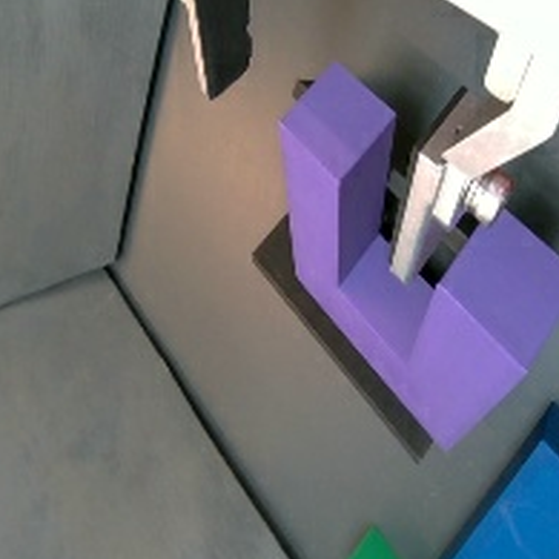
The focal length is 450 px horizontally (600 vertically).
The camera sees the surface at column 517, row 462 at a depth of 8.0 in.
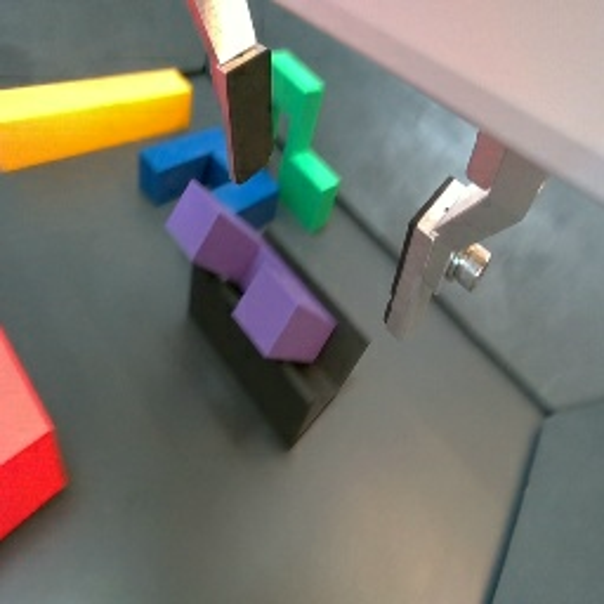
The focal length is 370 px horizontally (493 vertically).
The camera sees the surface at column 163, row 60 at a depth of 19.2 in.
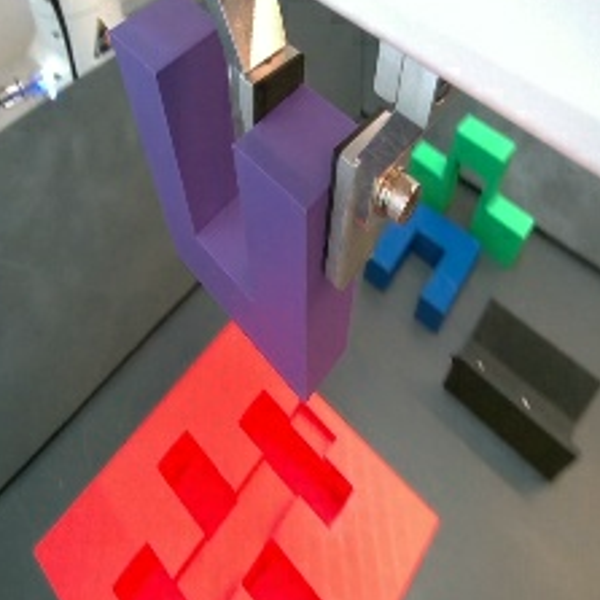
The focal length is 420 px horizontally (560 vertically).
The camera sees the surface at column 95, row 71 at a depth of 16.7 in.
